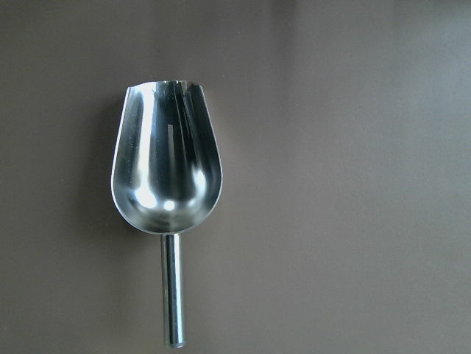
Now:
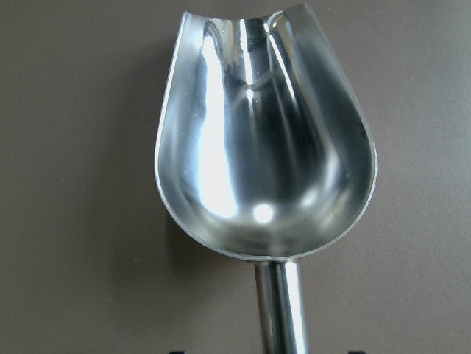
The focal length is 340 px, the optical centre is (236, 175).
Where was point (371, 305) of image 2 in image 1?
[232, 251]
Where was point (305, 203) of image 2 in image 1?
[190, 203]
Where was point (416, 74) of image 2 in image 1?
[273, 119]
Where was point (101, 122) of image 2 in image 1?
[81, 144]
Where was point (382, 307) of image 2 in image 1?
[237, 252]
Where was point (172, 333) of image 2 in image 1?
[126, 263]
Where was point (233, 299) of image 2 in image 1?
[158, 246]
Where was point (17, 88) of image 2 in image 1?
[27, 119]
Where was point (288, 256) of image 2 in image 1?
[176, 232]
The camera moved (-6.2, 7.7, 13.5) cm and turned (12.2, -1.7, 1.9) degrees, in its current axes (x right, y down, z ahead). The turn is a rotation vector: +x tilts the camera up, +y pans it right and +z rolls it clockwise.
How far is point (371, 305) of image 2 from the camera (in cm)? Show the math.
In image 1: (232, 251)
Lens distortion: small
With the camera's turn undone = (232, 251) rotated by (-12.2, 1.7, -1.9) degrees = (246, 332)
Parallax in x = 246 − 371 = -125 px
Pixels from centre = 246 − 236 = 10 px
Depth = (focal length × move right − pixels from centre × move ahead) / parallax = (340 × (-6.2) − 10 × 13.5) / (-125) = (-2108 − 135) / (-125) = -2243 / (-125) = 17.9 cm
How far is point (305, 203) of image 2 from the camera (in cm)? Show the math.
In image 1: (190, 203)
Lens distortion: small
With the camera's turn undone = (190, 203) rotated by (-12.2, 1.7, -1.9) degrees = (201, 280)
Parallax in x = 201 − 305 = -104 px
Pixels from centre = 201 − 236 = -35 px
Depth = (focal length × move right − pixels from centre × move ahead) / parallax = (340 × (-6.2) − (-35) × 13.5) / (-104) = (-2108 − (-472.5)) / (-104) = -1635.5 / (-104) = 15.7 cm
